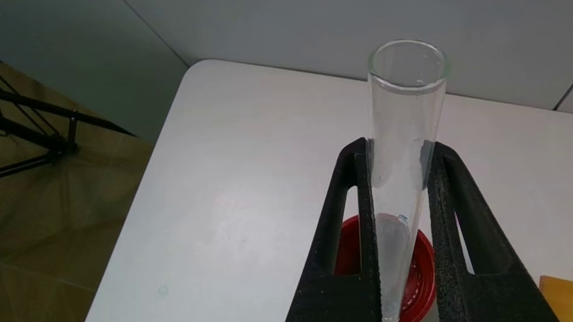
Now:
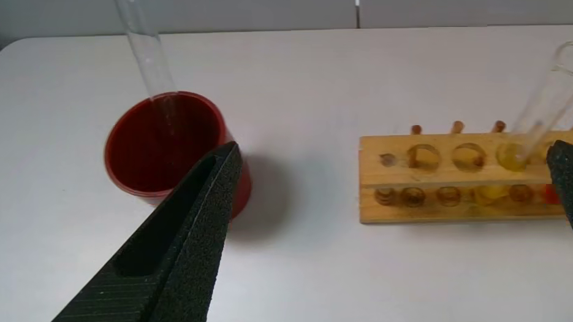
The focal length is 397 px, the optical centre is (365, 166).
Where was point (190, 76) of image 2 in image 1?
[365, 136]
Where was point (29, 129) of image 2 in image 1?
[211, 164]
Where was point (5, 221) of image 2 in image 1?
[191, 260]
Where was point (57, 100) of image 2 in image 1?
[235, 137]
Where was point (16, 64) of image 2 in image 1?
[199, 87]
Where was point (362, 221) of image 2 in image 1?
out of view
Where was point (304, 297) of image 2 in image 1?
out of view
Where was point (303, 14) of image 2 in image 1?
[499, 90]
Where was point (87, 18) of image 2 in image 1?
[270, 54]
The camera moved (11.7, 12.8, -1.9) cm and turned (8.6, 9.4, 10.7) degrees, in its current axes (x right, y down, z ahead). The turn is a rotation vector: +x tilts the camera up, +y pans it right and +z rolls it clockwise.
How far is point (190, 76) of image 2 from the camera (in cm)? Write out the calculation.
Match in image 1: (365, 136)
Lens distortion: small
Without the rotation = (365, 136) rotated by (-8.6, -9.4, -10.7) degrees = (299, 202)
Disparity in y = 202 - 76 = 126 px
Pixels from centre = 202 - 166 = 36 px
Depth = (focal length × move down - pixels from centre × move ahead) / disparity = (397 × 12.8 - 36 × (-1.9)) / 126 = (5081.6 - (-68.4)) / 126 = 5150 / 126 = 40.9 cm
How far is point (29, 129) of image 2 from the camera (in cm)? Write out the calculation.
Match in image 1: (211, 164)
Lens distortion: small
Without the rotation = (211, 164) rotated by (-8.6, -9.4, -10.7) degrees = (136, 264)
Disparity in y = 264 - 129 = 135 px
Pixels from centre = 264 - 166 = 98 px
Depth = (focal length × move down - pixels from centre × move ahead) / disparity = (397 × 12.8 - 98 × (-1.9)) / 135 = (5081.6 - (-186.2)) / 135 = 5267.8 / 135 = 39.0 cm
